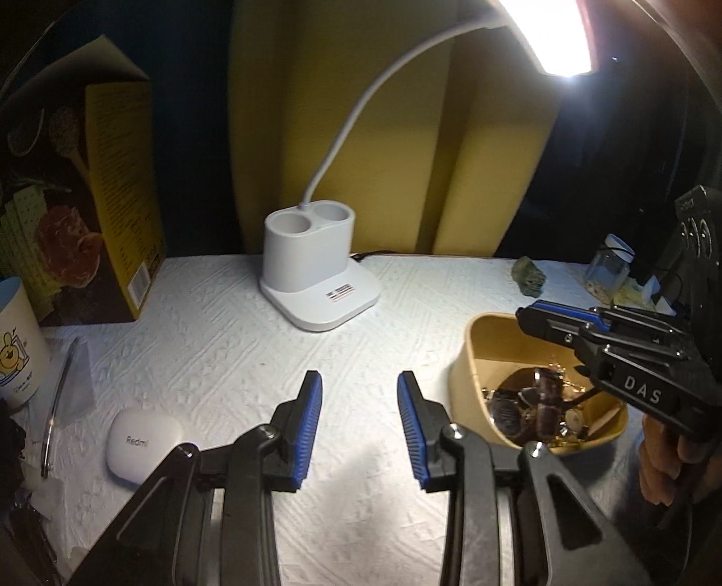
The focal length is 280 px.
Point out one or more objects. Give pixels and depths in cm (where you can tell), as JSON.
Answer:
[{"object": "mug", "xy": [18, 343]}, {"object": "yellow box", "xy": [104, 189]}, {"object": "jar", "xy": [609, 271]}, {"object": "white earbud case", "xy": [142, 444], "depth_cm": 11.2}, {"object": "pen", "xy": [54, 406]}, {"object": "tan tray", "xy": [474, 356]}]

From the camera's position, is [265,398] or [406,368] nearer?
[265,398]

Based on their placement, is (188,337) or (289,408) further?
(188,337)

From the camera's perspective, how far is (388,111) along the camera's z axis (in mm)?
220

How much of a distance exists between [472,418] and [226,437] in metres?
0.158

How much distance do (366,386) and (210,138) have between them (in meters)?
0.299

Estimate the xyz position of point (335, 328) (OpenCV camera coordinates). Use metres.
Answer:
(-0.019, 0.018, 0.242)

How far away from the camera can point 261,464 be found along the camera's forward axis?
0.064 metres

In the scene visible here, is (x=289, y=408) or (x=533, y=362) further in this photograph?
(x=533, y=362)

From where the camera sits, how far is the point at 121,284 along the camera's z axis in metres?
0.173

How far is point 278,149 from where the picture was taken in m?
0.244

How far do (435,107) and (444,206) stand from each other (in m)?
0.134

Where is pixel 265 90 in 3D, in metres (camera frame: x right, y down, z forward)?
(-0.089, -0.212, 0.197)

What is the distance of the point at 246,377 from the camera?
0.190 metres

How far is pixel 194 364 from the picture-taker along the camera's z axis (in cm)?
18.7

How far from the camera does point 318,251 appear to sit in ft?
0.784

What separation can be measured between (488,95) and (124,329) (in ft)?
1.442

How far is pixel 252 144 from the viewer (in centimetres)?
24.3
